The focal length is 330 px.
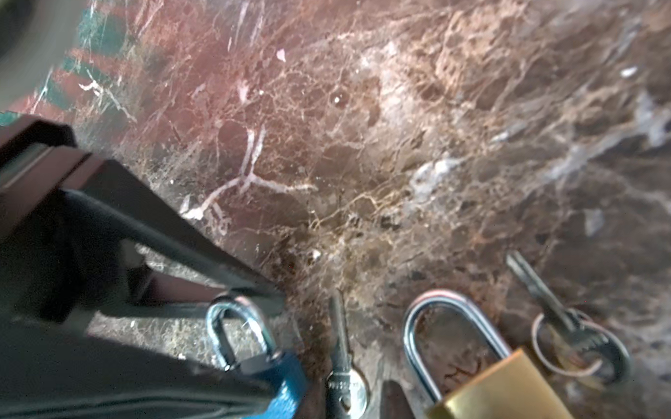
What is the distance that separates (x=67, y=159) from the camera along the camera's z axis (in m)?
0.110

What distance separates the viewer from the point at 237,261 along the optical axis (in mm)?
123

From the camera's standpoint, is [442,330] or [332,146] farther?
[332,146]

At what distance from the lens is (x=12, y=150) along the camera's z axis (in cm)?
10.9

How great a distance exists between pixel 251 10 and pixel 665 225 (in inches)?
7.88

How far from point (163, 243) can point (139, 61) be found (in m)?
0.227

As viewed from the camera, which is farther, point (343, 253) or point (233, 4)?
point (233, 4)

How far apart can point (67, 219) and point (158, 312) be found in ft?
0.159

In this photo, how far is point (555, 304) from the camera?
0.278 feet

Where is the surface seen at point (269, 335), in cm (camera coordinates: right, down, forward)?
(-2.5, 4.5, 12.6)

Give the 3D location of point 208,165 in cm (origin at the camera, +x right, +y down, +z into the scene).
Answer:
(-7.4, -2.4, 19.5)

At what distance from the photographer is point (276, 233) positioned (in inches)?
6.04

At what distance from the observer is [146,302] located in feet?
0.451

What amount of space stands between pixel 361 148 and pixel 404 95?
2.4cm

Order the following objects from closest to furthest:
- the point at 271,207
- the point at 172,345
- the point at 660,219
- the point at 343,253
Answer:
1. the point at 660,219
2. the point at 343,253
3. the point at 271,207
4. the point at 172,345

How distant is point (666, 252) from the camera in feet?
0.240

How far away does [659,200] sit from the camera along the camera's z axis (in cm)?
7.5

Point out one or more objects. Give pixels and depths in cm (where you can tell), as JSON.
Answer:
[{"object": "silver key", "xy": [343, 363], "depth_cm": 12.2}, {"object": "blue padlock", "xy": [280, 409]}]
